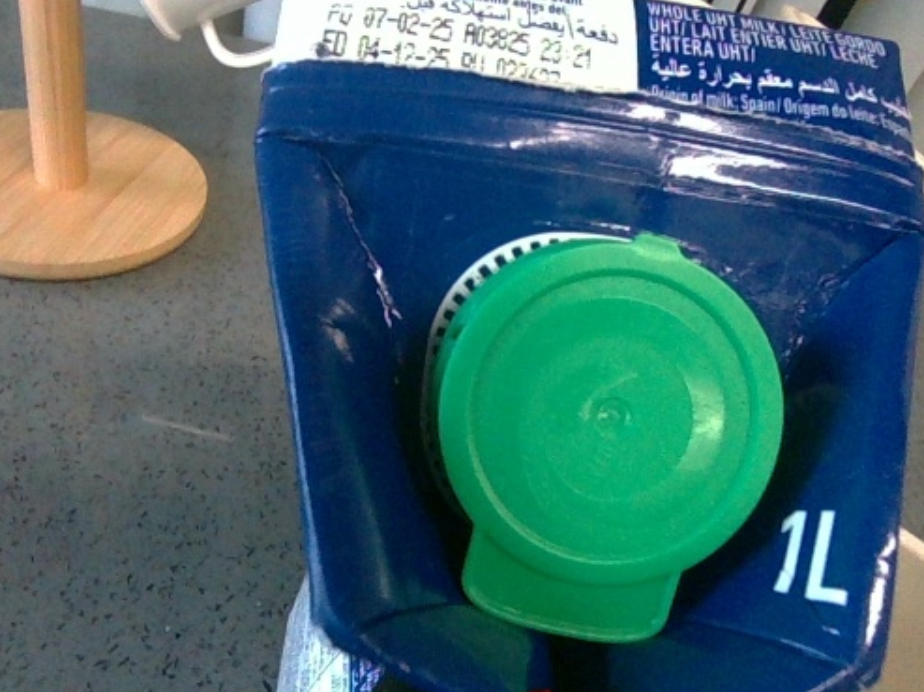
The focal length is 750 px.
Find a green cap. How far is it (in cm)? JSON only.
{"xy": [608, 381], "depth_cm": 6.8}
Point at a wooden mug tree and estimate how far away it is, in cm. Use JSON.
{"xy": [51, 190], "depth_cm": 32.8}
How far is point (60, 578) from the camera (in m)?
0.21
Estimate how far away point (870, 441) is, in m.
0.07
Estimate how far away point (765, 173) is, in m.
0.08
